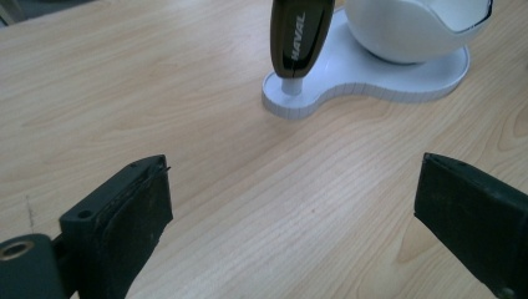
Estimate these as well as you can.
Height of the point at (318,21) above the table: 9.7 cm.
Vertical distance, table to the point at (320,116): 0.0 cm.
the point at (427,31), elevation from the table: 7.0 cm.
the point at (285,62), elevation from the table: 6.5 cm.
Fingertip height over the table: 10.4 cm.
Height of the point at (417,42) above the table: 5.9 cm.
